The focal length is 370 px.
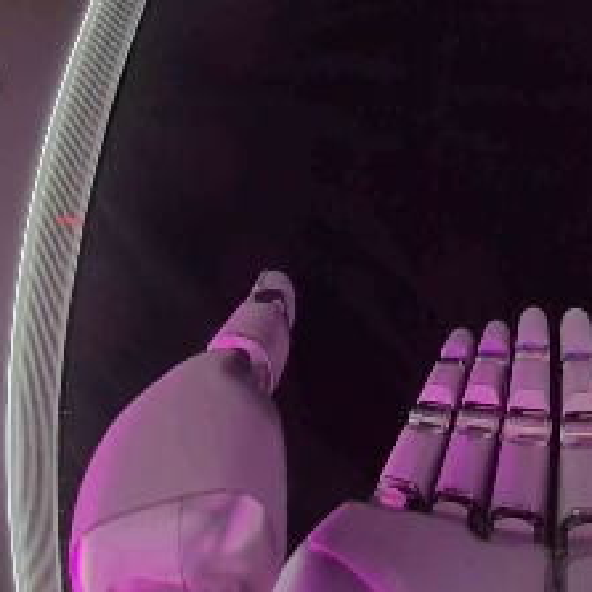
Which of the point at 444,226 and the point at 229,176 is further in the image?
the point at 229,176

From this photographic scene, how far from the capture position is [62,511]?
1.188 m

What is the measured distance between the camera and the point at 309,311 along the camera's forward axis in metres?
0.700

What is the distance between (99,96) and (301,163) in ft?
3.487

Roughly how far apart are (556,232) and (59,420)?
5.306 ft

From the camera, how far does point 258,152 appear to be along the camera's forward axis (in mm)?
833

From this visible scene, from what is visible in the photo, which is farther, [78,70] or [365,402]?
[78,70]

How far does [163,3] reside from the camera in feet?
4.150

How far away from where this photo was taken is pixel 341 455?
600 millimetres

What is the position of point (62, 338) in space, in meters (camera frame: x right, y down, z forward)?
(-0.883, 0.124, 1.210)

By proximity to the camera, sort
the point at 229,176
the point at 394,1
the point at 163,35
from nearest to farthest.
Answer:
the point at 394,1
the point at 229,176
the point at 163,35

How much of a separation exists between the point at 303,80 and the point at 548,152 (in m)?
0.550

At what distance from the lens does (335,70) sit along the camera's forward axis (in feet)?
2.444

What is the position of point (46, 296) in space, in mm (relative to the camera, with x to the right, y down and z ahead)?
(-927, 0, 1171)

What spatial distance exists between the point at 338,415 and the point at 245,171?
50.7cm

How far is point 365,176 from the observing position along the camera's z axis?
67.0 cm

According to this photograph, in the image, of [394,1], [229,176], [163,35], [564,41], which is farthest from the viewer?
[163,35]

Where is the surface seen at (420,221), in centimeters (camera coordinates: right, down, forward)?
(21.7, -10.5, 59.7)

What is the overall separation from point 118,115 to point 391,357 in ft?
4.237

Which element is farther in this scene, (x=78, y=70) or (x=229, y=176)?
(x=78, y=70)

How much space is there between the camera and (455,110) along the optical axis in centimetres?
58.5

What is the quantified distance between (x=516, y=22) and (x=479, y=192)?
1.033 feet

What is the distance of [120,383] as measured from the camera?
1.041 metres
